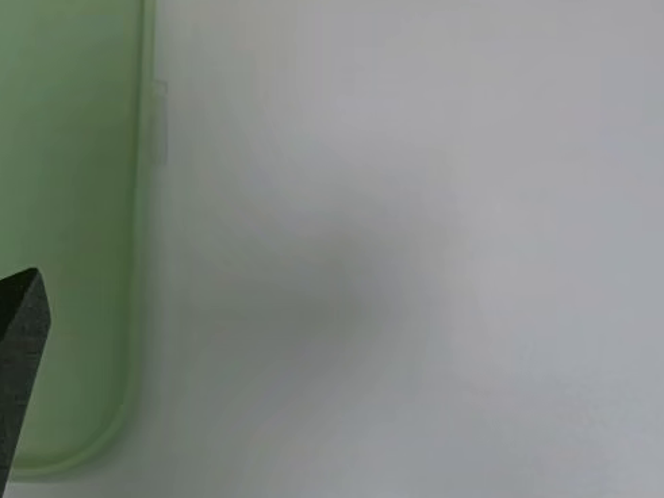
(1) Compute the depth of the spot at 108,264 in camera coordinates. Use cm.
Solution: 30.3 centimeters.
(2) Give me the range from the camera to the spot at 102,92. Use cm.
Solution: 31.6 centimeters.
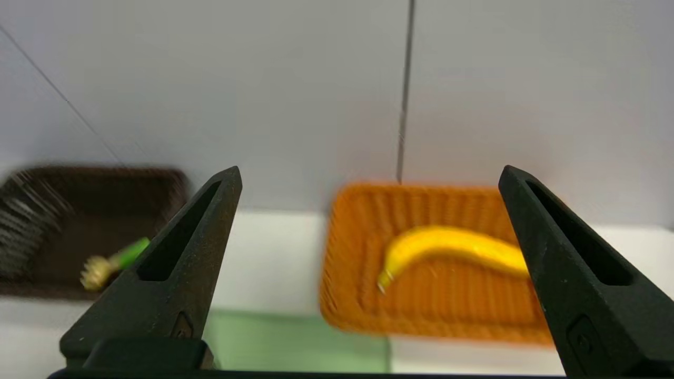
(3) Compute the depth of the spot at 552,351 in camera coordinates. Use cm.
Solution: 40.6 centimeters.
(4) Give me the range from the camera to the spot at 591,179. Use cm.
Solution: 43.5 centimeters.
